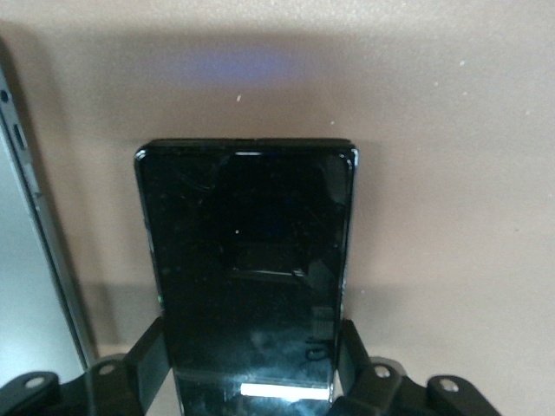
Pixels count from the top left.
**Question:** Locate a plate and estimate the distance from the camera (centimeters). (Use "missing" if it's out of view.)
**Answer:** missing

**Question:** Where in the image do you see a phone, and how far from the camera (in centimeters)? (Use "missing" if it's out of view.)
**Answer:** 247,269, 12 centimetres

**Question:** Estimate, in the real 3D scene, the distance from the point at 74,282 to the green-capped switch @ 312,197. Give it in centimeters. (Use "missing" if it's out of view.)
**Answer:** missing

